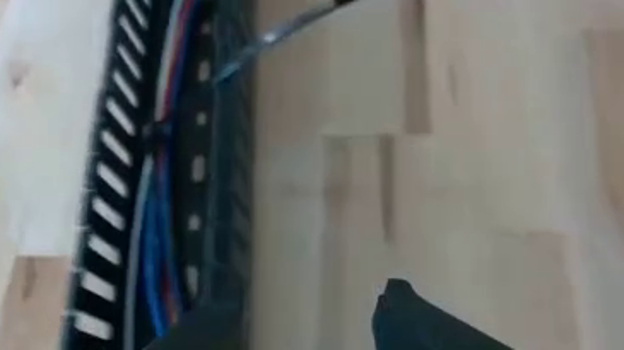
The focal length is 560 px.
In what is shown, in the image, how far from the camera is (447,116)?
23.2 centimetres

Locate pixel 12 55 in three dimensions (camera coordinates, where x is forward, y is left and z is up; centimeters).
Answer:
(27.2, 15.3, 6.1)

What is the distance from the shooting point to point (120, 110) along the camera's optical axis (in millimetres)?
215

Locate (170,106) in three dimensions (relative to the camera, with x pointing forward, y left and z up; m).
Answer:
(0.241, 0.063, 0.030)

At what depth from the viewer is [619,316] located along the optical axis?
0.19m

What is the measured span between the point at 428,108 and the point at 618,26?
8.4 centimetres

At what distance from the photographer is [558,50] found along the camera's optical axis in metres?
0.24

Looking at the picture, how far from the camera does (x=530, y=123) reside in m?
0.23

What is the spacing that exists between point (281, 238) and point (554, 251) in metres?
0.10

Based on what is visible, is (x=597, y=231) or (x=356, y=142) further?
(x=356, y=142)

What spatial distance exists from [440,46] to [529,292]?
0.11 meters

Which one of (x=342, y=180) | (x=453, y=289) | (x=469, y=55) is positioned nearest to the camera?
(x=453, y=289)

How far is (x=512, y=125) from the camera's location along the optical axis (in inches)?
8.93

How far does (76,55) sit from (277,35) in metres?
0.10

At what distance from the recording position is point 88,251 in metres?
0.18

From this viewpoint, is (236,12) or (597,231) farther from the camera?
(236,12)

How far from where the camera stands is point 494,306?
0.644ft
